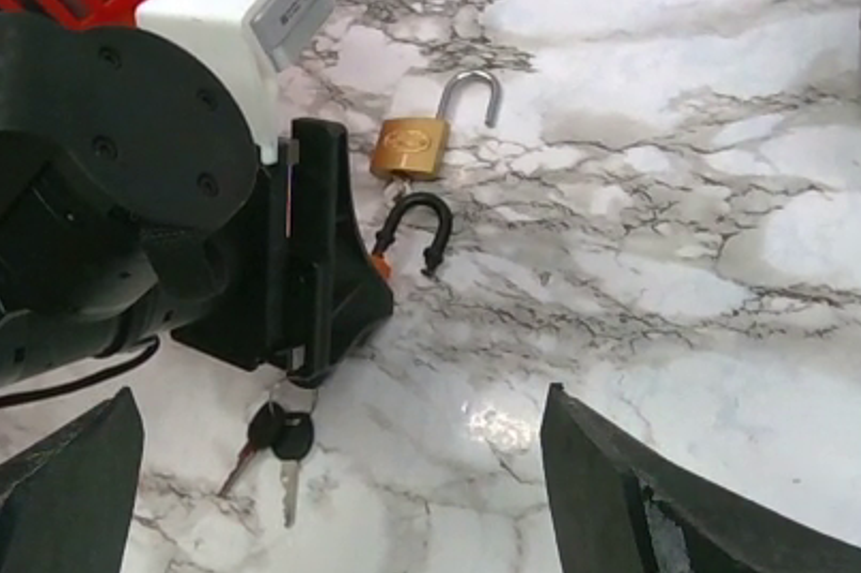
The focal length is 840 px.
Right or left: which way to slide the gripper toward the brass padlock @ [411, 144]?
Answer:
Right
How far must I push the gripper forward so the fingertips line up with the brass padlock @ [411, 144]?
Answer:
10.3in
